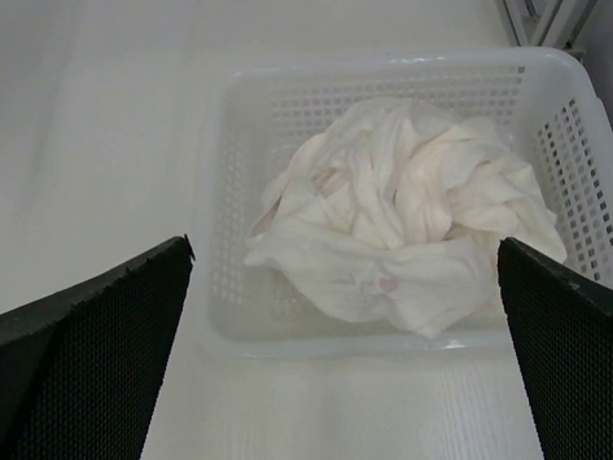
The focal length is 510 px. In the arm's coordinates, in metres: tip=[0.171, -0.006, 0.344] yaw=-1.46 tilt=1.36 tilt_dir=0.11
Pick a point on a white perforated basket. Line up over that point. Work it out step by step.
White perforated basket: pixel (535, 91)
Where the gripper would land: (352, 377)
Error right in the picture: about 0.183 m
Error up in the picture: about 0.255 m
Picture right, in the arm's axes = (cos(yaw), sin(yaw)) = (cos(-1.46), sin(-1.46)) = (0.111, -0.994)
Picture up, in the arm's axes = (-sin(yaw), cos(yaw)) = (0.994, 0.111)
Move = error right * picture right + error up * picture up = 0.183 * (0.111, -0.994) + 0.255 * (0.994, 0.111) = (0.274, -0.154) m
Goal = tip + move = (0.171, -0.006) + (0.274, -0.154) = (0.445, -0.160) m
Length of the move = sqrt(0.274^2 + (-0.154)^2) = 0.314 m
Lined up before moving (within 0.02 m)? 0.314 >= 0.02, so no
